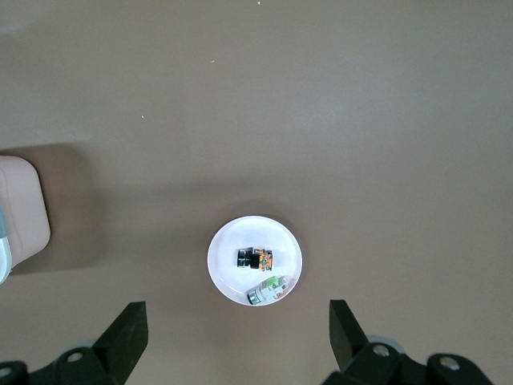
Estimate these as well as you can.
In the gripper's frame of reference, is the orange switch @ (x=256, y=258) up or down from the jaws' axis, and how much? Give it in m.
down by 0.112
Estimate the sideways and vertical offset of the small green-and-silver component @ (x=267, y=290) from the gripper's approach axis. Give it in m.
right by 0.032 / down by 0.174
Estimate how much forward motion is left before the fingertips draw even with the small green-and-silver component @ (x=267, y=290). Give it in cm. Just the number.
41.1
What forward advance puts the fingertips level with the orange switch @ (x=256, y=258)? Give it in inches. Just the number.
16.3
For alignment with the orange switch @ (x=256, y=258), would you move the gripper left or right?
right
